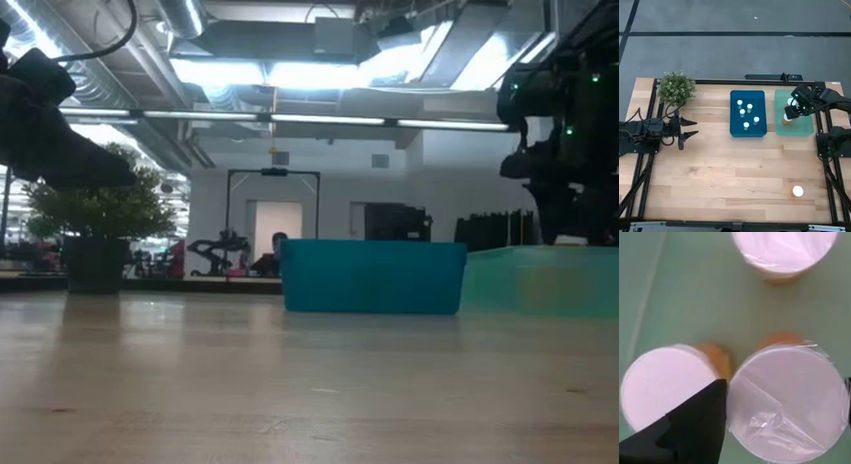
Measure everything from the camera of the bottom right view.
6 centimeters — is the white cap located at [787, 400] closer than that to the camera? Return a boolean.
false
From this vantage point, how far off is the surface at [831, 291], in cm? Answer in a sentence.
From the lens, the surface at [831, 291] is about 16.6 centimeters away.
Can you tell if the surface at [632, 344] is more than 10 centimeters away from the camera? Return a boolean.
true
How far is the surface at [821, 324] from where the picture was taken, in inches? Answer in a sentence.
The range from the camera to the surface at [821, 324] is 6.6 inches.
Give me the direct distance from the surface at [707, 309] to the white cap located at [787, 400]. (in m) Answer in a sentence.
The vector from the surface at [707, 309] to the white cap located at [787, 400] has a length of 0.103 meters.
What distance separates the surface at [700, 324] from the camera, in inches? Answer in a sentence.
The camera is separated from the surface at [700, 324] by 7.1 inches.
